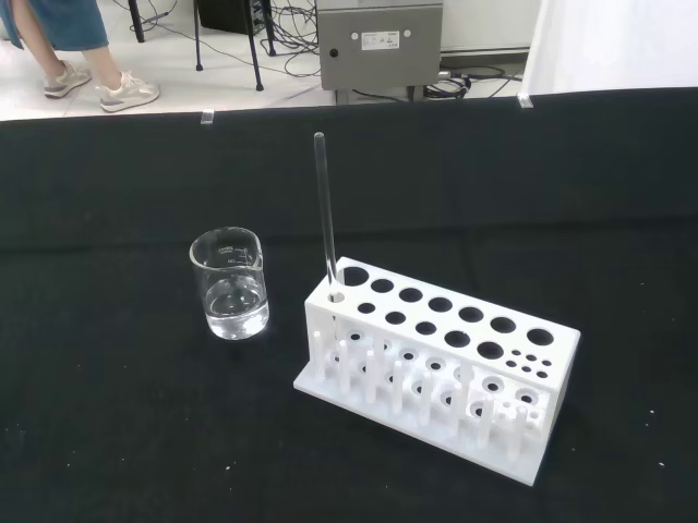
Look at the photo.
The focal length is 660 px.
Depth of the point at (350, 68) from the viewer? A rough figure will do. Roughly 2.5 m
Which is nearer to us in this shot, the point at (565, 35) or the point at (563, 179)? The point at (563, 179)
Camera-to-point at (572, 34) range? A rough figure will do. Roughly 1.5 m
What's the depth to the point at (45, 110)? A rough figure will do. Roughly 2.7 m
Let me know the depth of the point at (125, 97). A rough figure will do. Roughly 2.6 m
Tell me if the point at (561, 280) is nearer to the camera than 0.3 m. No
